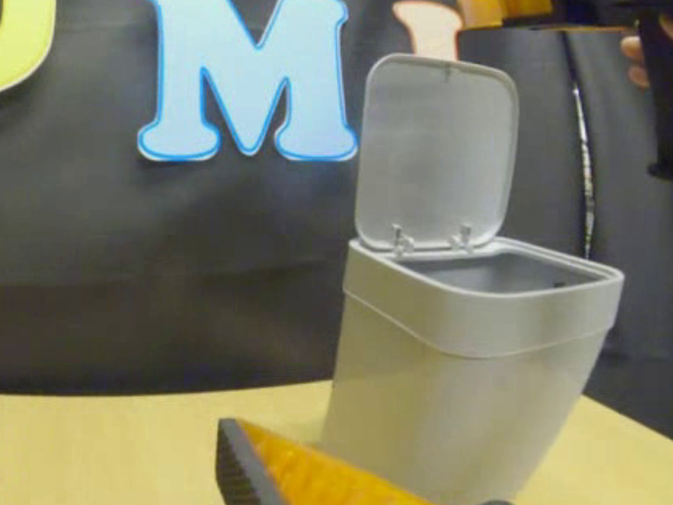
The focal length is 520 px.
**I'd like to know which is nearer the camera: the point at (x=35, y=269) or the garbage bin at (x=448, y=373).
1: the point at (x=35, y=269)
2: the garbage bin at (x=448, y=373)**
2

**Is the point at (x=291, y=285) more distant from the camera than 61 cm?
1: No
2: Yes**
2

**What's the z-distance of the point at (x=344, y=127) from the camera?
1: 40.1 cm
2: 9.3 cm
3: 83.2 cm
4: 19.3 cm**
3

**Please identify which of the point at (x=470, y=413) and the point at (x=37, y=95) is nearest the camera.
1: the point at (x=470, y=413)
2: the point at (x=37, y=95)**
1

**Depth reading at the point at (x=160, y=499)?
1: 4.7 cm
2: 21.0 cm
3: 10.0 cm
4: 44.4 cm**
4

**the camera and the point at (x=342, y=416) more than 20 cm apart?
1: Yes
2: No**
1

